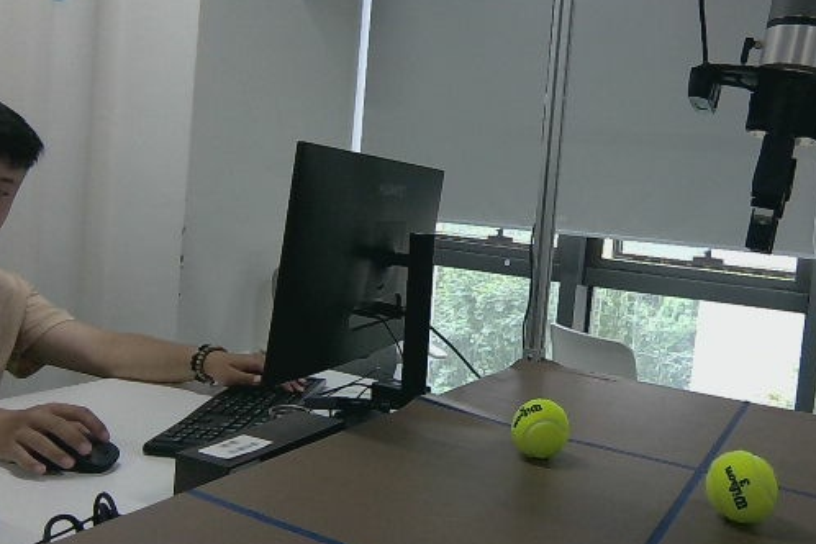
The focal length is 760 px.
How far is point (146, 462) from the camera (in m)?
1.026
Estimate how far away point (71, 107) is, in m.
2.104
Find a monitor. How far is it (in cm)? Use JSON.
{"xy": [353, 282], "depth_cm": 112.7}
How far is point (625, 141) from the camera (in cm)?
251.3
